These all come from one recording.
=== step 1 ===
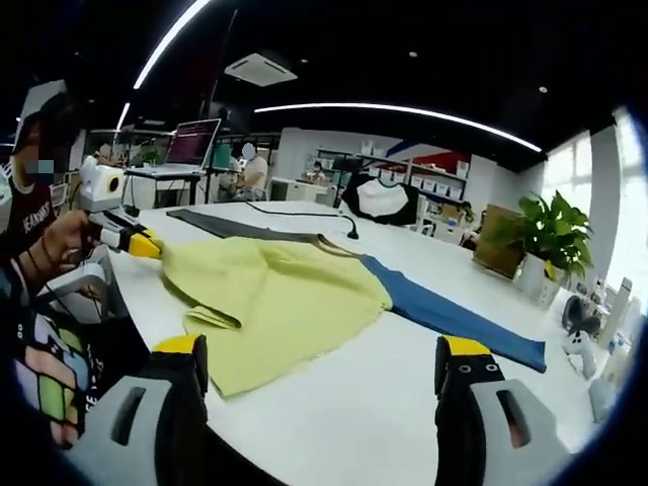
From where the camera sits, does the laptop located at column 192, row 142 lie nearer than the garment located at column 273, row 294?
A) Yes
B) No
B)
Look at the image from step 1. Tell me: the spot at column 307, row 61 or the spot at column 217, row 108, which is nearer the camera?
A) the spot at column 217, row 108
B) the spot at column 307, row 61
A)
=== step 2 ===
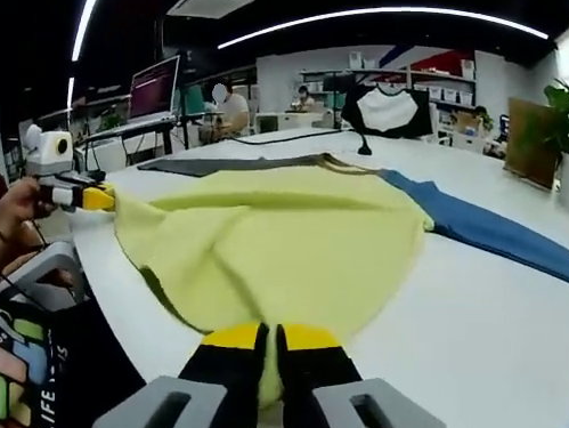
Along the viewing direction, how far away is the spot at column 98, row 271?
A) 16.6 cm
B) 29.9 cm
A)
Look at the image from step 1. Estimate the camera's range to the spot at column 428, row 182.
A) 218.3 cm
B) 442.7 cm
B)
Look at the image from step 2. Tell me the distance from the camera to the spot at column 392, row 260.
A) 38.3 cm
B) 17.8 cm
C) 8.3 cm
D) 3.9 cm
B)
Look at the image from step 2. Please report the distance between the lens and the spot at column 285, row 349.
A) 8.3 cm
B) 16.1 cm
A)
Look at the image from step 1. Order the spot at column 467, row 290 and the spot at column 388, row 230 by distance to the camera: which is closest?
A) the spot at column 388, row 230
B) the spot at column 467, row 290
B)
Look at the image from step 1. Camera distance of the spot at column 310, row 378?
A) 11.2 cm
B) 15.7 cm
B)
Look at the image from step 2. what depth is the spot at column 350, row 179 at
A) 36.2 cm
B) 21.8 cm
A)
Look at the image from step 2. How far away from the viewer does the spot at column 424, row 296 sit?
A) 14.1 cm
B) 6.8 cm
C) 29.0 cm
A)
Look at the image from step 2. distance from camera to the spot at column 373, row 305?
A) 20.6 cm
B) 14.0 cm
B)
